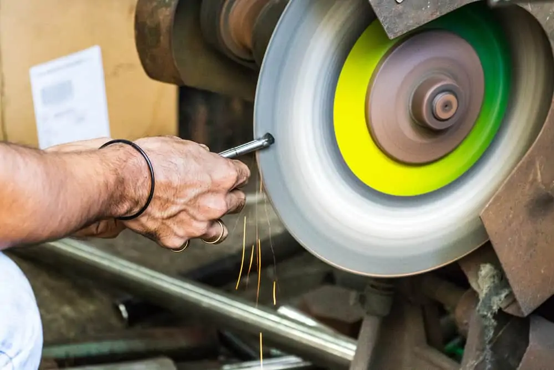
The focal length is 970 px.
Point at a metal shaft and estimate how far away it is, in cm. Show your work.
Pixel: (249, 147)
Edges: (221, 156), (273, 138)
Span in pixels = sqrt((273 - 221)**2 + (156 - 138)**2) = 55 px
Physical span ~ 5.3 cm
Depth = focal length * physical span / span in pixels = 970 * 5.3 / 55 = 93.5 cm
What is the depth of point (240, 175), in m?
0.973
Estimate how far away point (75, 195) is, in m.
0.863
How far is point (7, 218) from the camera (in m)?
0.828
